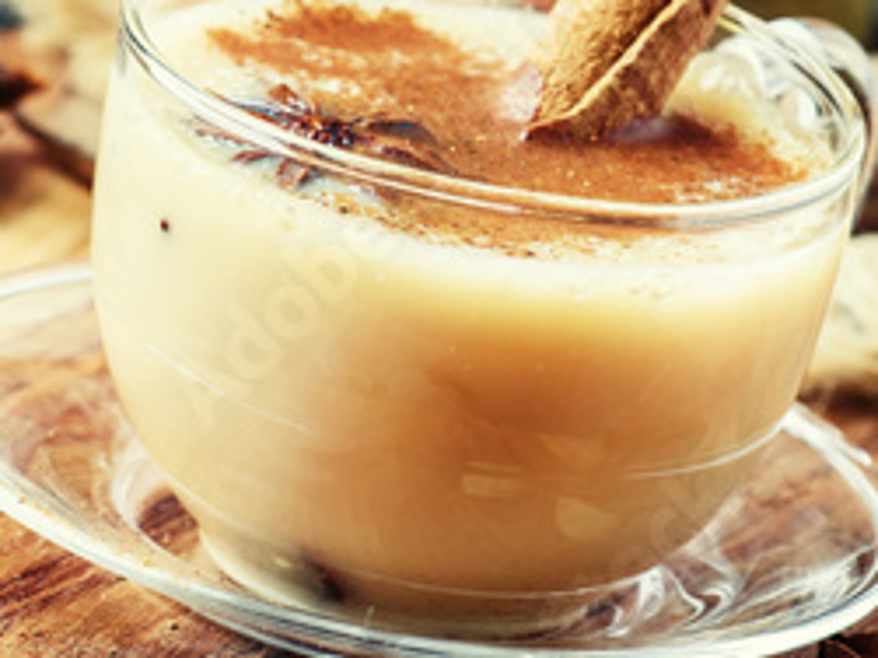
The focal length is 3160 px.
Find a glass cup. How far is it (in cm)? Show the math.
Pixel: (442, 302)
Edge pixels: (99, 225), (792, 386)
Size in the image = sqrt((792 - 99)**2 + (386 - 225)**2) = 711 px
Physical size ~ 8.2 cm
Distance from the camera = focal length * physical size / size in the image = 3160 * 8.2 / 711 = 36.4 cm
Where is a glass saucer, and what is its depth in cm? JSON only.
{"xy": [134, 526], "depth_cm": 39.7}
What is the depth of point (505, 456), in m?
0.360
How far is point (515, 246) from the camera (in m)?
0.347
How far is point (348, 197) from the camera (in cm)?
35.0
